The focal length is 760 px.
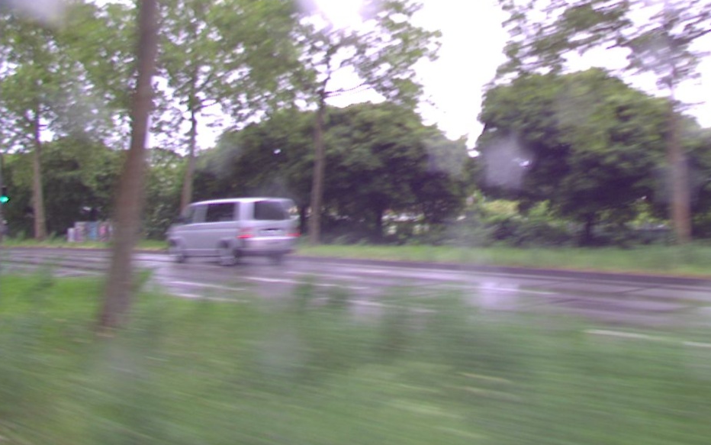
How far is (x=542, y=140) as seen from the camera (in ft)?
86.8

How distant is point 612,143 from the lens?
24.2 m

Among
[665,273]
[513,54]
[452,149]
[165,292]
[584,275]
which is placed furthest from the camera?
[452,149]

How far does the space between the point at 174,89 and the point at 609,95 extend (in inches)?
844

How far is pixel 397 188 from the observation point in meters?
34.0

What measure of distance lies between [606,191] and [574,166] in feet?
4.68

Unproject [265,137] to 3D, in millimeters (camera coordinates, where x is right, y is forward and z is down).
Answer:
(-4421, 39495, -4161)

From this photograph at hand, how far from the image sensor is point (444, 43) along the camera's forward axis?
95.3 feet

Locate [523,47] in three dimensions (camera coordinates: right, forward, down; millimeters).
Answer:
(3918, 17281, -3960)

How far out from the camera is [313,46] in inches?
1187

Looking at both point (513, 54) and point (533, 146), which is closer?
point (513, 54)

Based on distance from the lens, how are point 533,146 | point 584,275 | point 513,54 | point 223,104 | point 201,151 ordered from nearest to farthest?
1. point 584,275
2. point 513,54
3. point 533,146
4. point 223,104
5. point 201,151

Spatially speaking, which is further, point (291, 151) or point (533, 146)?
point (291, 151)

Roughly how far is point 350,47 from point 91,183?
79.6 feet

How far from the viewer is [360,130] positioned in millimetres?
34443

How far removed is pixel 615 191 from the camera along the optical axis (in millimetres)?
25382

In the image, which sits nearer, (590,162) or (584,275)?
(584,275)

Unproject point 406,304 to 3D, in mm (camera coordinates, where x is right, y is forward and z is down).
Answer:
(807, 11760, 1233)

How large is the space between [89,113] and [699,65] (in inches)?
1202

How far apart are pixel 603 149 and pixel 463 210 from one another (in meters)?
13.3

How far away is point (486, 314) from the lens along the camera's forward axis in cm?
2859

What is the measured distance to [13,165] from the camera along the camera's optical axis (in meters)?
54.8

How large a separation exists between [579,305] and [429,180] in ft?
91.4
